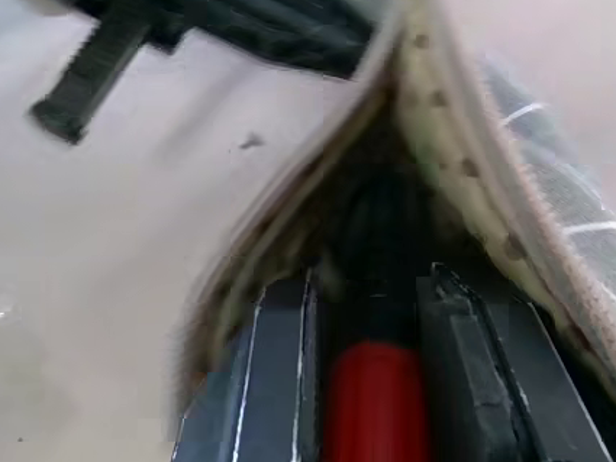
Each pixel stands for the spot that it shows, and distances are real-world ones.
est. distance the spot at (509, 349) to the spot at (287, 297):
29 millimetres.
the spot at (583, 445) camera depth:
56 millimetres.
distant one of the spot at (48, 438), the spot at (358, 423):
The spot at (48, 438).
